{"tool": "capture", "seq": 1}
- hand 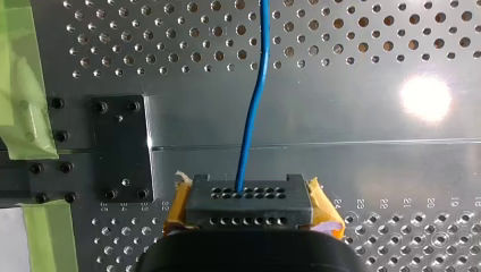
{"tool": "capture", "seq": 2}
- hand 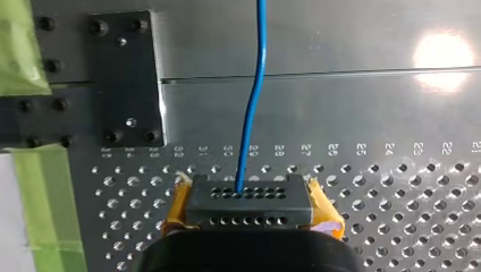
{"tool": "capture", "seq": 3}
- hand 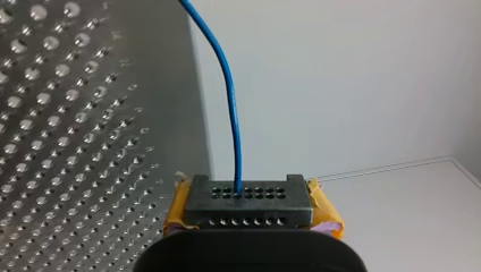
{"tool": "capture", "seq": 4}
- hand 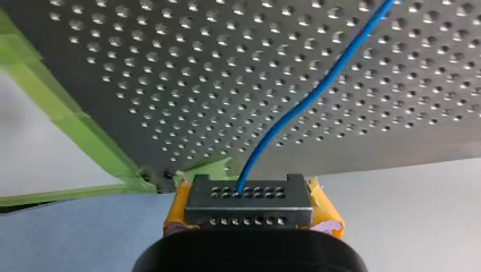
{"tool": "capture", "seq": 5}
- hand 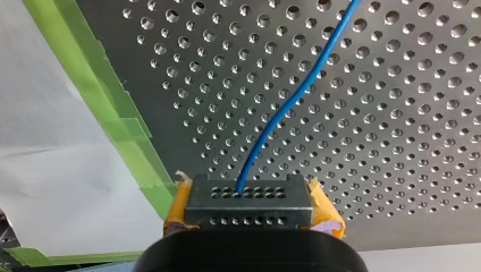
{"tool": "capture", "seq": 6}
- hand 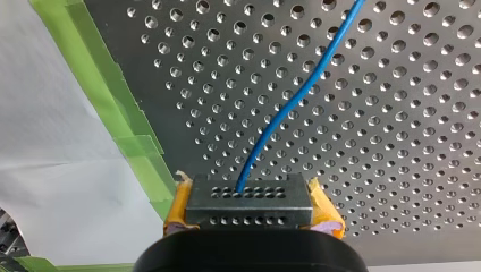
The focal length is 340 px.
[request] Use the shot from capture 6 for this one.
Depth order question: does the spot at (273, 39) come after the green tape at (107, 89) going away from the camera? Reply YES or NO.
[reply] NO
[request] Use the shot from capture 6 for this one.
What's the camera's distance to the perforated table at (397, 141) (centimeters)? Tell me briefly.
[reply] The perforated table at (397, 141) sits about 28.6 cm away.
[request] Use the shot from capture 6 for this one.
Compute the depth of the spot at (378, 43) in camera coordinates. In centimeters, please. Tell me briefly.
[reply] 23.4 cm from the camera.
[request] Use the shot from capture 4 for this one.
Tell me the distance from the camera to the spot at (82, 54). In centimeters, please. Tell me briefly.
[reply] Approximately 27.5 cm.
